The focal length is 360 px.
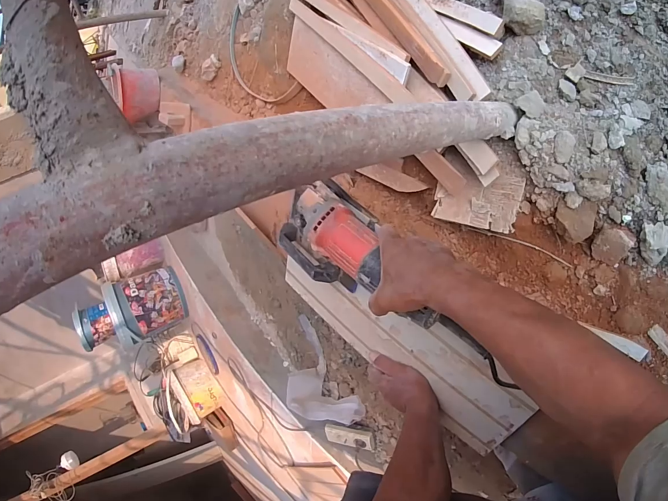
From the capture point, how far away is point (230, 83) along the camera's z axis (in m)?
0.99

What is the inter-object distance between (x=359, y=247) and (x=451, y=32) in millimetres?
300

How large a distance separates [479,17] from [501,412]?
0.53m

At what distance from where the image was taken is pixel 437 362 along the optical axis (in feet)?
1.55

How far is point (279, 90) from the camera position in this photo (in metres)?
0.80

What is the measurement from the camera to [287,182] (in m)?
0.18

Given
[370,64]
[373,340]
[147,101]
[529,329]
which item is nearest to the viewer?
[529,329]

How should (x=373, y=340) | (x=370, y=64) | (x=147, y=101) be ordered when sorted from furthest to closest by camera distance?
(x=147, y=101) → (x=373, y=340) → (x=370, y=64)

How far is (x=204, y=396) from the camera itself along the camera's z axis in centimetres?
165.4

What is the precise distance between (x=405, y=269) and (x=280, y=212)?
0.40 m

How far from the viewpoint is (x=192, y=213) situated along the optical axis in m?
0.14

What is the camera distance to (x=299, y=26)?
2.075 feet

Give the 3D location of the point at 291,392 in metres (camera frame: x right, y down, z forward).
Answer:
(-0.129, 0.384, 0.917)

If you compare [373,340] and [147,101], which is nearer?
[373,340]

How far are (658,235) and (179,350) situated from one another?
2020 mm

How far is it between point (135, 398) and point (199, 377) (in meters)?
0.78

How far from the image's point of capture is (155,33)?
4.834 feet

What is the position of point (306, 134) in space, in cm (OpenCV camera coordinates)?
(-1.6, -5.9, 17.7)

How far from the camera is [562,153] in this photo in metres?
0.33

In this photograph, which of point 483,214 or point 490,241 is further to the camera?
point 490,241

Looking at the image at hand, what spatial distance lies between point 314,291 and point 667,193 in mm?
587

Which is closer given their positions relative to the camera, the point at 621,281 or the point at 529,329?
the point at 529,329

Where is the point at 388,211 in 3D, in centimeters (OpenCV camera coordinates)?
(9.3, -6.7, 60.1)
